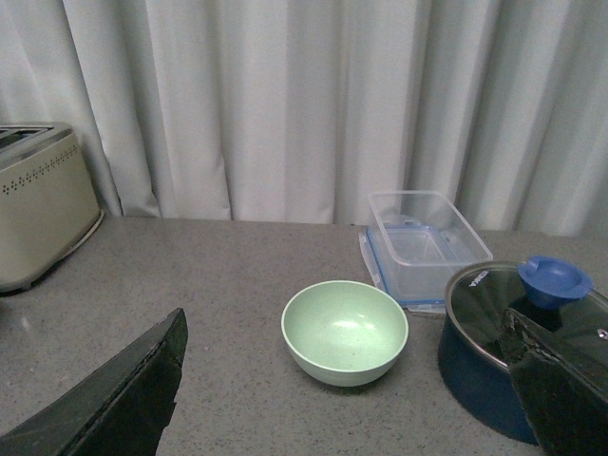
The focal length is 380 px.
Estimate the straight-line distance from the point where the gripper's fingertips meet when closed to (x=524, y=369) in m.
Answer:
0.047

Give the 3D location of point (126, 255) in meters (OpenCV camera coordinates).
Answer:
(-0.296, 0.037, 0.627)

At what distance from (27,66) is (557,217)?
36.30 inches

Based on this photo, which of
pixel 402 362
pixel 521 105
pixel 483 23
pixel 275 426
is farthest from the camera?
pixel 521 105

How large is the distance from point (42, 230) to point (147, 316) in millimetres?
222

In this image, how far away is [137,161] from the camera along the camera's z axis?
65.4 centimetres

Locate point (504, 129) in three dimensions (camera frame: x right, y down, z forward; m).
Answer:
(0.325, -0.167, 0.609)

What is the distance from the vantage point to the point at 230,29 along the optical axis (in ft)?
1.828

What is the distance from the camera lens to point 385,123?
1.988 feet

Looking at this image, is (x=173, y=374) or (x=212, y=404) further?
(x=212, y=404)

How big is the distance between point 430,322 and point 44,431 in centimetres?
47.0

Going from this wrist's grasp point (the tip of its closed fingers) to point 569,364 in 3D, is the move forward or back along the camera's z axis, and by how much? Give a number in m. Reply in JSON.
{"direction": "back", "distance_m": 0.024}

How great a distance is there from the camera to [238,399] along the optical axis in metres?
0.388

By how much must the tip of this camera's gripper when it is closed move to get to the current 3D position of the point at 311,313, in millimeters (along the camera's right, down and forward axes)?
(0, 74, 349)

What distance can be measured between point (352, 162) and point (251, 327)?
1.099 ft

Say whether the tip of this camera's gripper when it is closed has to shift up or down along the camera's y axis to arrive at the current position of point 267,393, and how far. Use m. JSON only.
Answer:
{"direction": "down", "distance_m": 0.145}

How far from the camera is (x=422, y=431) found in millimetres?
355

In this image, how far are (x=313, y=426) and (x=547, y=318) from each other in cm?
24.1

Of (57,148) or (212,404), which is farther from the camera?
(57,148)

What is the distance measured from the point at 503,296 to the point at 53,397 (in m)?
0.490

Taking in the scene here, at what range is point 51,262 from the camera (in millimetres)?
575

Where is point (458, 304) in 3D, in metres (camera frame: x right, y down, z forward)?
(0.159, 0.074, 0.390)

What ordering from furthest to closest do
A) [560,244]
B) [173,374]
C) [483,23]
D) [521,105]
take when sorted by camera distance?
[560,244] > [521,105] > [483,23] > [173,374]

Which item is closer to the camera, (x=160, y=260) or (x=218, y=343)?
(x=218, y=343)

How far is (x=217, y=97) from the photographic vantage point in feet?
1.987

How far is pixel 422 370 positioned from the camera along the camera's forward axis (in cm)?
41.7

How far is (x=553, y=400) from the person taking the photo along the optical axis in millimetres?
80
